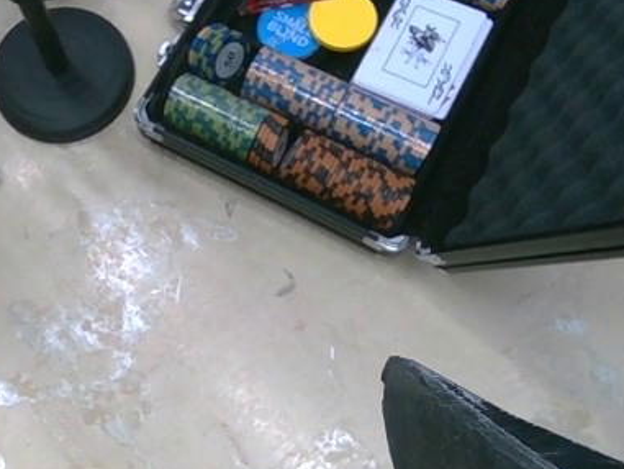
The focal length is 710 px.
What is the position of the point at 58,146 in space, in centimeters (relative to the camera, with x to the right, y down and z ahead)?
(-19.0, -6.6, 51.6)

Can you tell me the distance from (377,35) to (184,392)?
291mm

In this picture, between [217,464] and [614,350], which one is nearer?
[217,464]

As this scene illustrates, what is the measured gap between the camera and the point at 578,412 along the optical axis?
0.494m

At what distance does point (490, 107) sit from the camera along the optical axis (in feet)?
1.687

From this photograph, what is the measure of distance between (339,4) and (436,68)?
3.39 inches

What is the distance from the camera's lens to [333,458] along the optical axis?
0.467 meters

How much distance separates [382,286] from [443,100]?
0.136m

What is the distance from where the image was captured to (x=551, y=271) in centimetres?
52.4

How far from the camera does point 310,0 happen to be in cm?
54.8

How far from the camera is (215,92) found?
49.2 centimetres

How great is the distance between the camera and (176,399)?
468 mm

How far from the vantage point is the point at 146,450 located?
0.455m

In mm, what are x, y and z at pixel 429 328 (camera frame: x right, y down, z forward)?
(78, 65, 502)

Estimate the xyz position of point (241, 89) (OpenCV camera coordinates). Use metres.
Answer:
(-0.051, -0.102, 0.509)

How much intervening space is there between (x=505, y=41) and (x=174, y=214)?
10.32 inches

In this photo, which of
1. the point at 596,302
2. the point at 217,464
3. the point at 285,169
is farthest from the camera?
the point at 596,302

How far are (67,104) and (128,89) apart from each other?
0.047 metres

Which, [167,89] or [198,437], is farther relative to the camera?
[167,89]

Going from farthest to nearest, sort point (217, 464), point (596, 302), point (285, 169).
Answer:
point (596, 302), point (285, 169), point (217, 464)

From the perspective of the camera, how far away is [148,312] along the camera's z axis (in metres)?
0.484

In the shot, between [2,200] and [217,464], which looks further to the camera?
[2,200]

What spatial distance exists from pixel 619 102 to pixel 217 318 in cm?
27.1
